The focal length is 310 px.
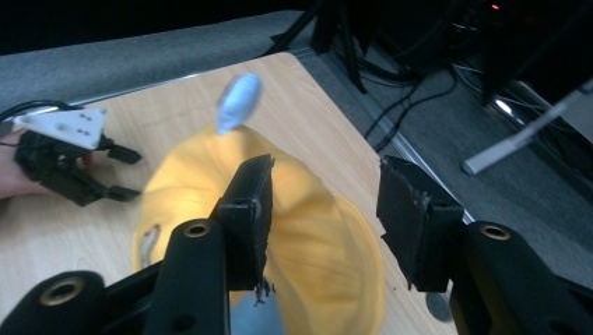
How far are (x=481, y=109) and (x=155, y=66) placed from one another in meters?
1.669

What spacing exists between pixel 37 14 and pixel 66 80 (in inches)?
9.38

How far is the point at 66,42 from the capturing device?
125.1 cm

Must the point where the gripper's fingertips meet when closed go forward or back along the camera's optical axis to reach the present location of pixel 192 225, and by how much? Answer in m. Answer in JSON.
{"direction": "back", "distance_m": 0.041}

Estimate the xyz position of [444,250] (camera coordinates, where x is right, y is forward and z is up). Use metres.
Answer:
(0.037, 0.075, -0.021)

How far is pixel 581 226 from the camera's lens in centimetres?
134.3

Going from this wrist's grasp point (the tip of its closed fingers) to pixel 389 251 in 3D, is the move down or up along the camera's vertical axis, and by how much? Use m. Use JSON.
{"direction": "down", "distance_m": 0.121}

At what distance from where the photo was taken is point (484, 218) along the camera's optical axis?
127.5 cm

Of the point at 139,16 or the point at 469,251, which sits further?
the point at 139,16

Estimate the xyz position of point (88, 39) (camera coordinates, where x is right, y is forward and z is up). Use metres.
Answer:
(-0.887, 1.290, 0.546)

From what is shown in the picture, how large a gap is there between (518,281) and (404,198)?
0.034 metres

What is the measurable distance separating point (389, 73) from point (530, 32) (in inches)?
23.75

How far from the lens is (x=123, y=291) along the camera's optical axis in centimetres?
6.1

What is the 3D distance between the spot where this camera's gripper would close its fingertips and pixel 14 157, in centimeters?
37.0

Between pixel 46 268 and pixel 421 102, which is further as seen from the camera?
pixel 421 102

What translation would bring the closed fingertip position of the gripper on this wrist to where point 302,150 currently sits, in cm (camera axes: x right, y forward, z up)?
(0.3, 41.6, 3.6)

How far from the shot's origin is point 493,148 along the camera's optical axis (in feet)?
4.759

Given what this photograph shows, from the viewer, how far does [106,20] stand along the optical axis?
1.267m

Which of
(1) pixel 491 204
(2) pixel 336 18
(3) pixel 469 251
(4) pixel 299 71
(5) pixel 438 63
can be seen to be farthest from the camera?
(5) pixel 438 63

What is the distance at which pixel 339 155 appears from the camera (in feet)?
1.760

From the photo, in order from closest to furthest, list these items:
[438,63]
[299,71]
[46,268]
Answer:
[46,268] → [299,71] → [438,63]

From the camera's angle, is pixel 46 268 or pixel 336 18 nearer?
pixel 46 268

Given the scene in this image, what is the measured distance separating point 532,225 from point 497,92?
619 mm

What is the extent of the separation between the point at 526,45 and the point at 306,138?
4.162 feet

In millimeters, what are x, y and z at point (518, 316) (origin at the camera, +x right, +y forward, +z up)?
(35, 47, -23)

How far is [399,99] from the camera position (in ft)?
5.153

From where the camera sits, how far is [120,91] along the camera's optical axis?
1242 millimetres
